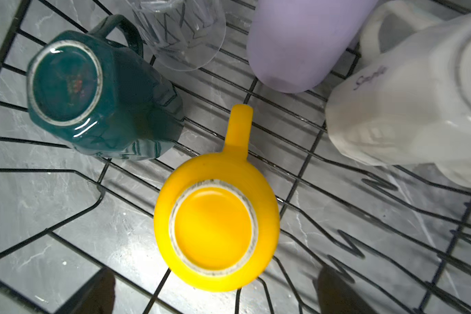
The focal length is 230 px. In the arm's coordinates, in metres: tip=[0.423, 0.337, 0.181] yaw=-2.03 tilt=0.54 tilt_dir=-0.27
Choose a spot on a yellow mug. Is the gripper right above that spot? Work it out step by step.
Yellow mug: pixel (217, 216)
Going straight down, the gripper lands at: (216, 248)
Offset right in the image ≈ 0.001 m
Offset up in the image ≈ 0.017 m
Image right, in the arm's axes = (cos(yaw), sin(yaw)) = (cos(-2.03), sin(-2.03)) = (-0.443, -0.896)
Image up, in the arm's axes = (-sin(yaw), cos(yaw)) = (0.896, -0.443)
Move = offset right × image right + offset up × image up = 0.001 × (-0.443, -0.896) + 0.017 × (0.896, -0.443) = (0.015, -0.008) m
New position = tip + move = (0.423, 0.337) + (0.015, -0.008) = (0.438, 0.329) m
Length of the move = √(0.015² + (-0.008)²) = 0.017 m
Lined up (within 0.02 m)? 0.017 < 0.02, so yes
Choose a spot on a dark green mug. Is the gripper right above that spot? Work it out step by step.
Dark green mug: pixel (102, 100)
Going straight down, the gripper lands at: (216, 248)
Offset right in the image ≈ -0.063 m
Offset up in the image ≈ 0.077 m
Image right, in the arm's axes = (cos(yaw), sin(yaw)) = (cos(-2.03), sin(-2.03)) = (-0.443, -0.896)
Image up, in the arm's axes = (-sin(yaw), cos(yaw)) = (0.896, -0.443)
Move = offset right × image right + offset up × image up = -0.063 × (-0.443, -0.896) + 0.077 × (0.896, -0.443) = (0.097, 0.022) m
New position = tip + move = (0.423, 0.337) + (0.097, 0.022) = (0.520, 0.359) m
Length of the move = √(0.097² + 0.022²) = 0.099 m
Lined up (within 0.02 m)? 0.099 ≥ 0.02, so no
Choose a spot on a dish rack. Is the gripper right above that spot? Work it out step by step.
Dish rack: pixel (379, 182)
Going straight down, the gripper lands at: (216, 248)
Offset right in the image ≈ 0.157 m
Offset up in the image ≈ 0.031 m
Image right, in the arm's axes = (cos(yaw), sin(yaw)) = (cos(-2.03), sin(-2.03)) = (-0.443, -0.896)
Image up, in the arm's axes = (-sin(yaw), cos(yaw)) = (0.896, -0.443)
Move = offset right × image right + offset up × image up = 0.157 × (-0.443, -0.896) + 0.031 × (0.896, -0.443) = (-0.042, -0.154) m
New position = tip + move = (0.423, 0.337) + (-0.042, -0.154) = (0.381, 0.183) m
Length of the move = √((-0.042)² + (-0.154)²) = 0.160 m
Lined up (within 0.02 m)? 0.160 ≥ 0.02, so no
